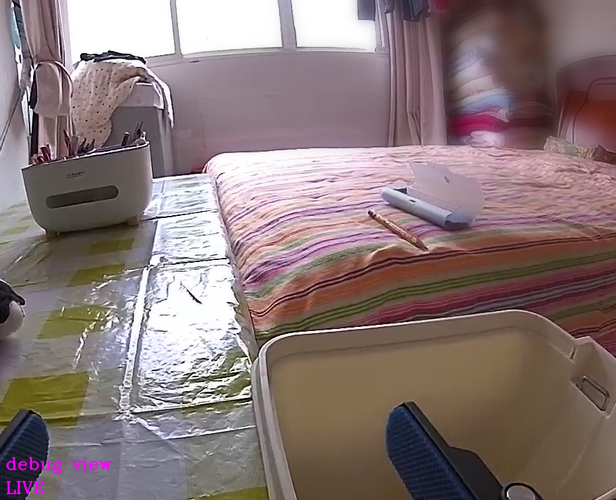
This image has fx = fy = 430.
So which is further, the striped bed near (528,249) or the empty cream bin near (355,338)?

striped bed

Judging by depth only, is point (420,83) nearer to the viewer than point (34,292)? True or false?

false

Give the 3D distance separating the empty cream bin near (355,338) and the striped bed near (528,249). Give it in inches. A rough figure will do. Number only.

13

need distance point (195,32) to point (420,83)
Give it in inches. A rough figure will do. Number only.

63

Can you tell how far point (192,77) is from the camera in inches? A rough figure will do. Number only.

104

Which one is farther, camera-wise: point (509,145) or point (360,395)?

point (509,145)

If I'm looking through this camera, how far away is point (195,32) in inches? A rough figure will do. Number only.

102

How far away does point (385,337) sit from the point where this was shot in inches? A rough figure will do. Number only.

10

